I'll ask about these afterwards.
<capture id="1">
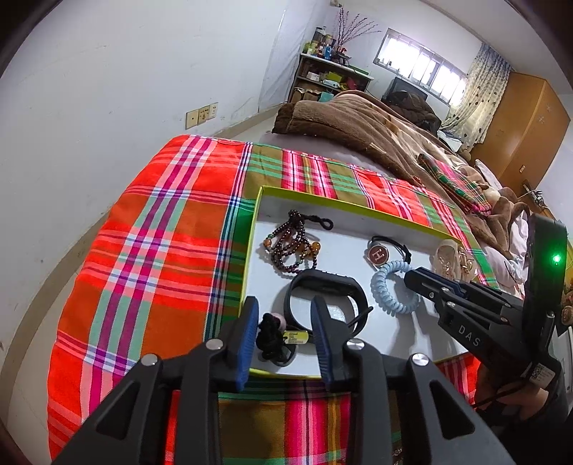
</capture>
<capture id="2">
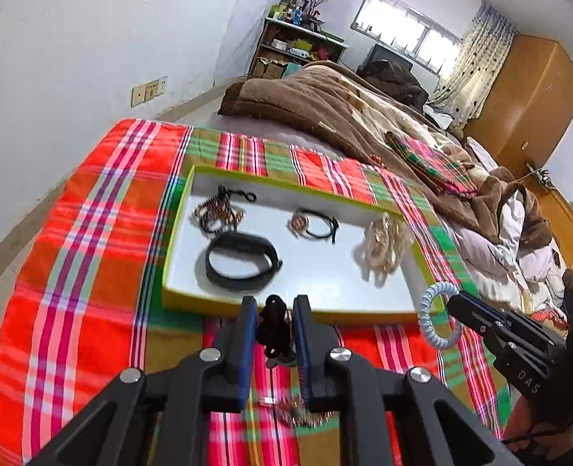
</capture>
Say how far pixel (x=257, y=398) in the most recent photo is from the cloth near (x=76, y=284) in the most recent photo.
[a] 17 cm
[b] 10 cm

a

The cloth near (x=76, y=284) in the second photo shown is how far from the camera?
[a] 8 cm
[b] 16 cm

b

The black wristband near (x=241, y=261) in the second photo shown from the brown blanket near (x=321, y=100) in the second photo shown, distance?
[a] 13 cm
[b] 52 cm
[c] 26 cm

b

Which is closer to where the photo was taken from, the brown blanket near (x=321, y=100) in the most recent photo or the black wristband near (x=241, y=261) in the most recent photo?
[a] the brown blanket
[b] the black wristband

b

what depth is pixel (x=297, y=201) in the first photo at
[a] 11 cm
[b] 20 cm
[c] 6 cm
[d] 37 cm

b

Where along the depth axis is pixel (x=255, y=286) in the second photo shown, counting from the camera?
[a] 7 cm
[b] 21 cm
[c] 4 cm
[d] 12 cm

b

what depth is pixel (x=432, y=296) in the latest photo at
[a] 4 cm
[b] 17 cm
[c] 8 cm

b

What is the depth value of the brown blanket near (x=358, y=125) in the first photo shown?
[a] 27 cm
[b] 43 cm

b

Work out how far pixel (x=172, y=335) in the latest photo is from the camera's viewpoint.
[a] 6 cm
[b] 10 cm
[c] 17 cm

c

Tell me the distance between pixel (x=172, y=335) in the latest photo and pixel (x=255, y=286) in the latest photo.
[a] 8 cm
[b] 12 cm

a

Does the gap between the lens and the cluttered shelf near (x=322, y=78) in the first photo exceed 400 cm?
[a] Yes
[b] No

b

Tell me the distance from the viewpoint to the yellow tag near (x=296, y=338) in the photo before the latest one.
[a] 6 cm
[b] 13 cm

b

